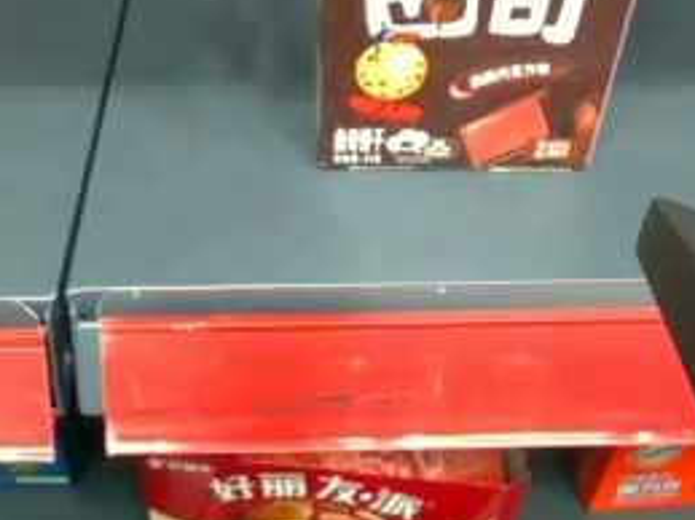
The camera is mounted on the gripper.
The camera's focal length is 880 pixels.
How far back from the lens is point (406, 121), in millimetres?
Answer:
289 mm
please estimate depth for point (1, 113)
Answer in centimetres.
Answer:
31.8 cm
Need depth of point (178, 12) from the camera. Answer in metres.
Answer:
0.387 m
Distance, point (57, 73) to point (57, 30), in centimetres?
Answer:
3.7 cm
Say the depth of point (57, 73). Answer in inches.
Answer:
13.5 in
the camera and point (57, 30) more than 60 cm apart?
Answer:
No
